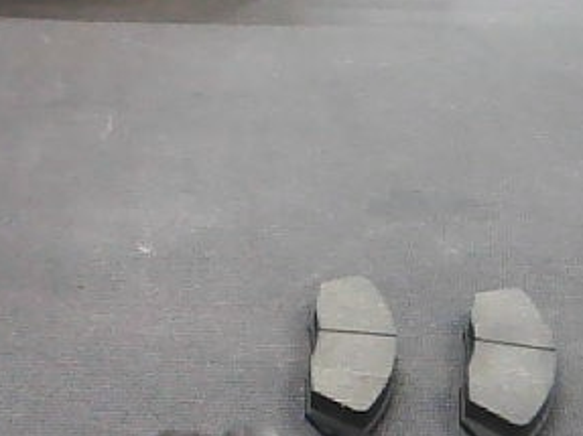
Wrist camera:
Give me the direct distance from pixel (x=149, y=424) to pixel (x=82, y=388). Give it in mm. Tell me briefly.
In the real scene, pixel (x=149, y=424) and pixel (x=82, y=388) are separated by 36 mm, point to point.
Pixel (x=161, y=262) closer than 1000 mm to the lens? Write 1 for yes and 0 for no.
1
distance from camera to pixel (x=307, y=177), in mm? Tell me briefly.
Pixel (x=307, y=177) is at a depth of 593 mm.
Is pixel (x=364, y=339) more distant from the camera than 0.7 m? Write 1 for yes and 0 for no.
0
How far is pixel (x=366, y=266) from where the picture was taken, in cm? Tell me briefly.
Seen from the camera, pixel (x=366, y=266) lies at a depth of 50.0 cm.
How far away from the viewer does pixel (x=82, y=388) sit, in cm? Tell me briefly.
The depth of pixel (x=82, y=388) is 39.1 cm.
